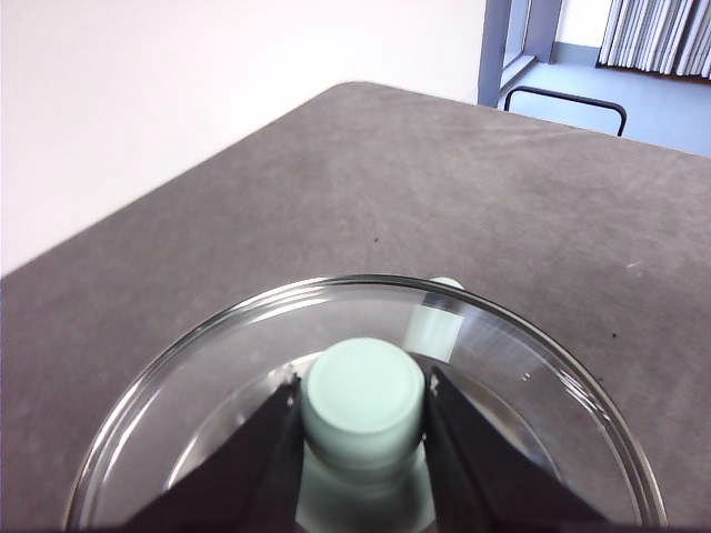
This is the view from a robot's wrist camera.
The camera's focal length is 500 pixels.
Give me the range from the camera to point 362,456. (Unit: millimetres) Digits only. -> 107
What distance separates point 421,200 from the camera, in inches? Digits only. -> 23.5
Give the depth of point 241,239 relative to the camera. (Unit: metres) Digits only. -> 0.545
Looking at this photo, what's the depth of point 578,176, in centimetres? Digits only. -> 62.8
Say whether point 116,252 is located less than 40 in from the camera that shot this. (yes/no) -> Yes
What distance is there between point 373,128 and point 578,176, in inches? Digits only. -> 11.4
